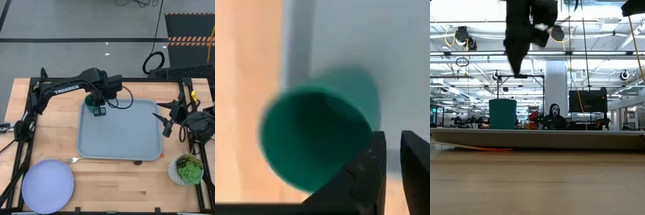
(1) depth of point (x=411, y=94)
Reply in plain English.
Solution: Around 9.4 inches.
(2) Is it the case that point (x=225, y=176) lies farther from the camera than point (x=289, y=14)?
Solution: yes
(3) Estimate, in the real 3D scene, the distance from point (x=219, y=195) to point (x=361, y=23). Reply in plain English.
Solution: About 9.8 inches.
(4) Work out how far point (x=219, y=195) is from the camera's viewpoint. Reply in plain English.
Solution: It's 13.5 inches away.
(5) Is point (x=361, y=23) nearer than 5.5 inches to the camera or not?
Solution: no
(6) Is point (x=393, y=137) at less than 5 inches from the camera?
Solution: no
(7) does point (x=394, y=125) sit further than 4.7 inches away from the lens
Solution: yes
